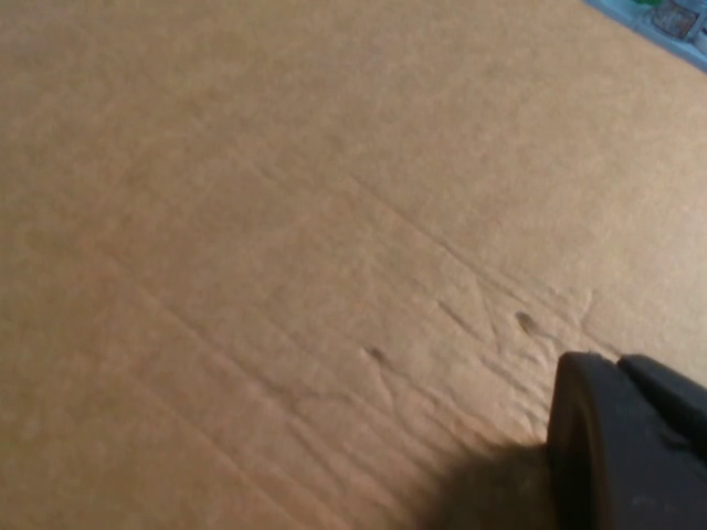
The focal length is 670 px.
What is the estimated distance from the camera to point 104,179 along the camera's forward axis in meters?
0.158

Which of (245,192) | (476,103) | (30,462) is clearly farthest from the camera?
(476,103)

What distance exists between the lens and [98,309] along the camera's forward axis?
13.7 cm

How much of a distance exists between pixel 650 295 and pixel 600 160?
54 millimetres

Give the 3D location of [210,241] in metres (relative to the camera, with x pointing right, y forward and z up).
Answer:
(-0.032, 0.156, 0.008)

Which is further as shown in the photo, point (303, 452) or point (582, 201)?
point (582, 201)

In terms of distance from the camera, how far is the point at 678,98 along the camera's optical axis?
25.7 centimetres

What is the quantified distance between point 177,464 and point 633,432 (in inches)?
3.05

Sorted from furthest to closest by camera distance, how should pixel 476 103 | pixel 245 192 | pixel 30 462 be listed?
pixel 476 103
pixel 245 192
pixel 30 462

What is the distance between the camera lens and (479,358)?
15.7 centimetres

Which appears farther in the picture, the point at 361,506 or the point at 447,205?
the point at 447,205

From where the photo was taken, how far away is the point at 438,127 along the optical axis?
0.206 m

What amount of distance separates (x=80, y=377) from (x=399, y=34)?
16.3cm

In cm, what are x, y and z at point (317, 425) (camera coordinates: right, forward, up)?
(-0.6, 13.5, -3.1)

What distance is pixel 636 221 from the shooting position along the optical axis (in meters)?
0.203

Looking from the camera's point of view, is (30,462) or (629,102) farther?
(629,102)

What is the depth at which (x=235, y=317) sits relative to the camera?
145 mm

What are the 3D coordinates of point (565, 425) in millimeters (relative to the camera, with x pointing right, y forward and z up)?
(35, 108, -24)

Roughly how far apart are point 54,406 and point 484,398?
88mm

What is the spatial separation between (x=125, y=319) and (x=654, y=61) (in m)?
0.235

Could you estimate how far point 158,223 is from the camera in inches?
6.09

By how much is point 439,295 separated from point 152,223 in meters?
0.070

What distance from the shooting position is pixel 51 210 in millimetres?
149
